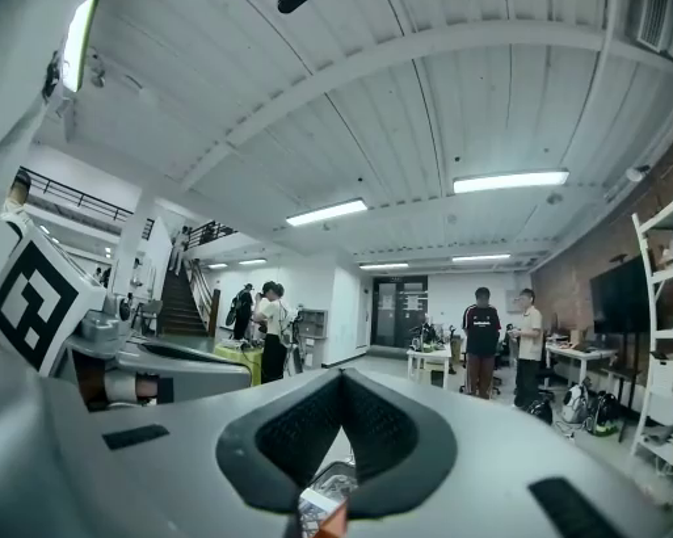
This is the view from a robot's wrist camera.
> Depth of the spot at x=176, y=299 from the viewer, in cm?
approximately 438.1 centimetres
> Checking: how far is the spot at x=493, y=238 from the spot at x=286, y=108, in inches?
approximately 165.9 inches
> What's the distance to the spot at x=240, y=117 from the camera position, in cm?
approximately 156.3 centimetres
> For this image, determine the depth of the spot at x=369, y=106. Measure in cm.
approximately 144.7 centimetres
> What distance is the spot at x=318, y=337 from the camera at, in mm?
approximately 4374 millimetres
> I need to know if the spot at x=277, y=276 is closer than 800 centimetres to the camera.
yes
